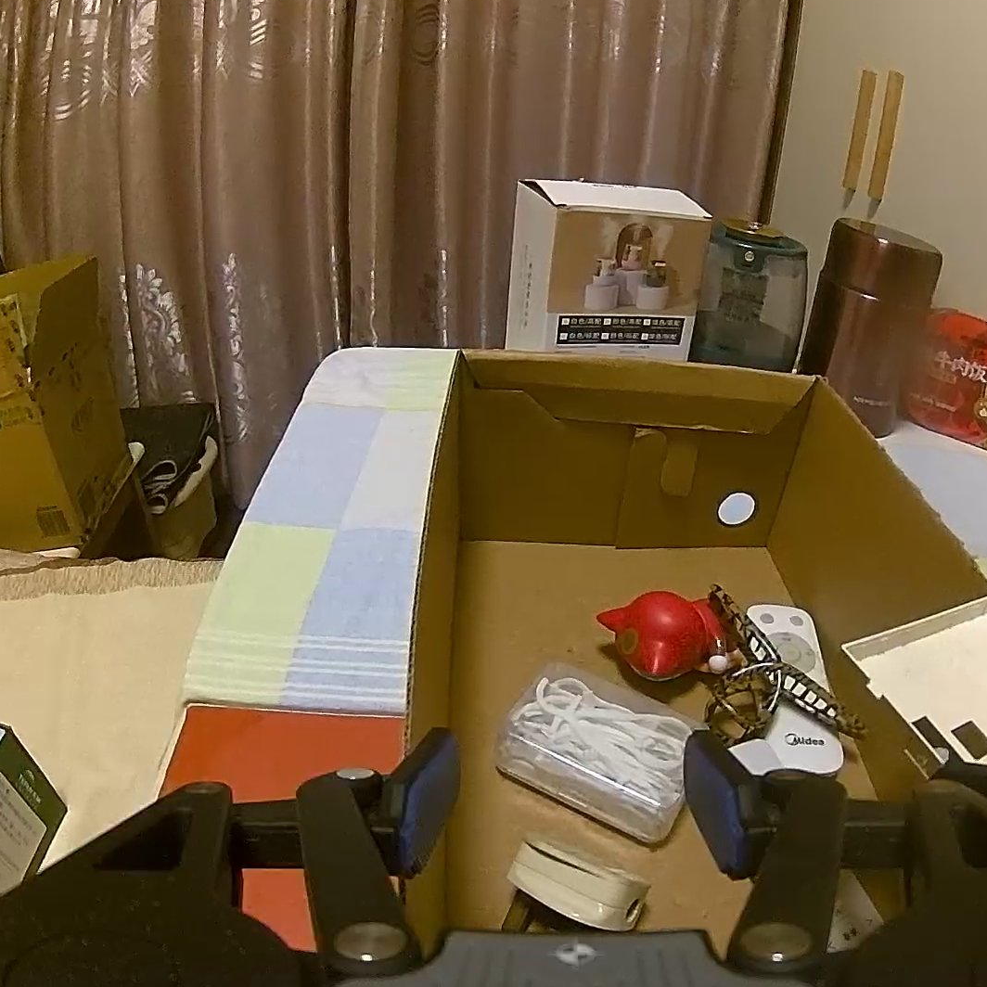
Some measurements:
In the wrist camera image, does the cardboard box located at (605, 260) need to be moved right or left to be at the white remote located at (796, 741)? right
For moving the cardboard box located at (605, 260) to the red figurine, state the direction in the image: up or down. down
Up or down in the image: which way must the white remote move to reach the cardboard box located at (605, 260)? up
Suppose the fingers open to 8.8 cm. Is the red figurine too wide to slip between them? nope
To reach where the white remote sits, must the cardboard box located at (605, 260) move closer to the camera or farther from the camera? closer
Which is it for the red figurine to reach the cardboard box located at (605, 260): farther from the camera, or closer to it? farther
